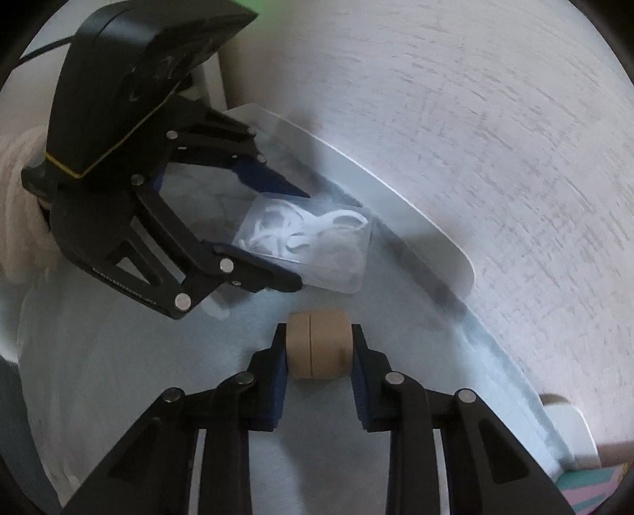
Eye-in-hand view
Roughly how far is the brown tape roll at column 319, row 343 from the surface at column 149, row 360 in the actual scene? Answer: 12.7cm
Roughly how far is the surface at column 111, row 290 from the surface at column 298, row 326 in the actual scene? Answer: 18.4cm
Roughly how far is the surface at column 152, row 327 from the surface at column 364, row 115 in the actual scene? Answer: 21.0cm
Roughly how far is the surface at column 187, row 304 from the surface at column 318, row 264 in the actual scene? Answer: 9.2cm
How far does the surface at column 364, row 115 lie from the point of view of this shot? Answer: 13.4cm
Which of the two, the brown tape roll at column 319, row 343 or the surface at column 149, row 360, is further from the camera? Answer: the surface at column 149, row 360
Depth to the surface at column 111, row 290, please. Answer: 16.0cm
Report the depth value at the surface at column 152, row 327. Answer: 14.7cm
